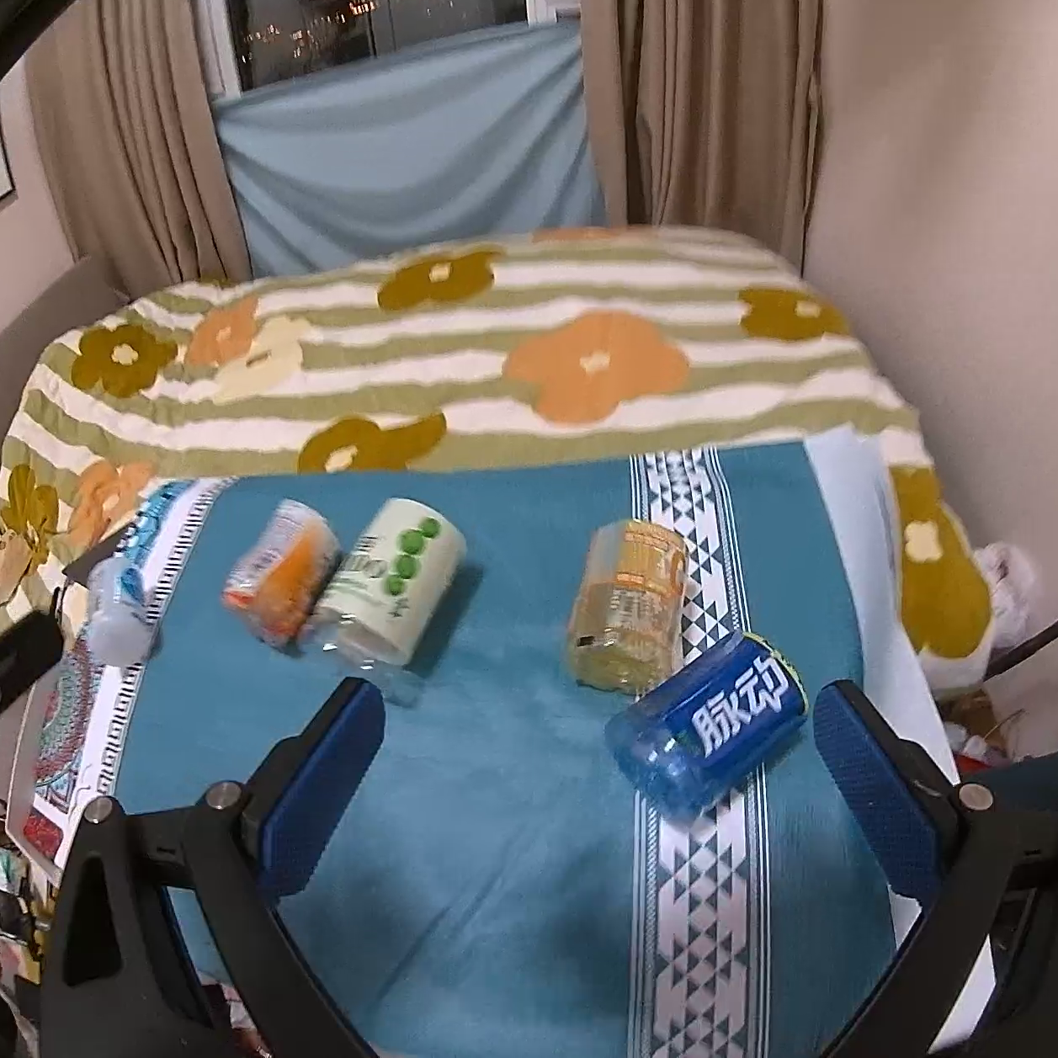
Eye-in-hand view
<question>Which way should the camera pan to bring the orange cup at (286, 575) to the middle of the frame: left or right?</question>
<answer>left</answer>
<question>After mirroring the image horizontally, which of the two has the smaller x coordinate, the blue cup at (711, 726) or the orange cup at (286, 575)?</question>
<answer>the blue cup</answer>
<question>If a hand at the photo's centre retreats from the blue cup at (711, 726), does it go right or left?</question>
<answer>left</answer>
<question>If the yellow cup at (631, 604) tows the white cup at (391, 587) behind it, which way is the pair heading in the image, left or right?</question>
<answer>right</answer>
